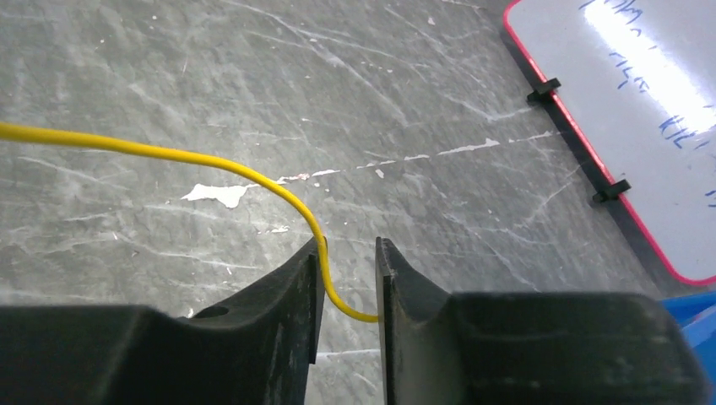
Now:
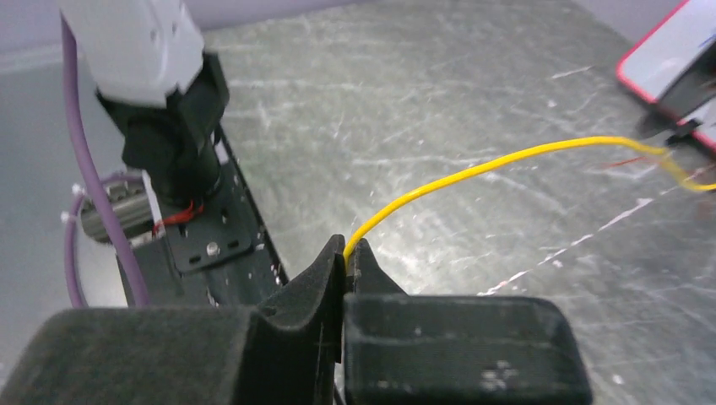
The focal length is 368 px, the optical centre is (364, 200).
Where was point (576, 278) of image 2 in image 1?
[396, 194]
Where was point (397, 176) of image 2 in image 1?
[204, 13]
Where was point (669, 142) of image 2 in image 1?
[529, 99]
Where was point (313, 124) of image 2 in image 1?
out of view
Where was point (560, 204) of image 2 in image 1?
[404, 116]
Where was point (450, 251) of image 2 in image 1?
[244, 119]
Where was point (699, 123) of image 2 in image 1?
[558, 84]
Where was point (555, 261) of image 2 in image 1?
[377, 170]
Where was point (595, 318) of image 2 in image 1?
[404, 241]
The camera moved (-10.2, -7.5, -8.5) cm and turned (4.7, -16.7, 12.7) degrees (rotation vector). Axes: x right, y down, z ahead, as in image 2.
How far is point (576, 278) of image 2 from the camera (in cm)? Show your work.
In image 1: (396, 194)
Lens distortion: small
Without the rotation = (396, 194) rotated by (-4.7, 16.7, -12.7) degrees = (511, 205)
Disparity in y = 205 - 278 = -73 px
Pixels from centre = 205 - 200 = 5 px
Depth = (focal length * move down - pixels from centre * move ahead) / disparity = (368 * (-7.5) - 5 * (-8.5)) / (-73) = (-2760 - (-42.5)) / (-73) = -2717.5 / (-73) = 37.2 cm
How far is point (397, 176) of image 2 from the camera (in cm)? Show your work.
In image 1: (204, 13)
Lens distortion: small
Without the rotation = (204, 13) rotated by (-4.7, 16.7, -12.7) degrees = (294, 87)
Disparity in x = 294 - 397 = -103 px
Pixels from centre = 294 - 364 = -70 px
Depth = (focal length * move right - pixels from centre * move ahead) / disparity = (368 * (-10.2) - (-70) * (-8.5)) / (-103) = (-3753.6 - 595) / (-103) = -4348.6 / (-103) = 42.2 cm
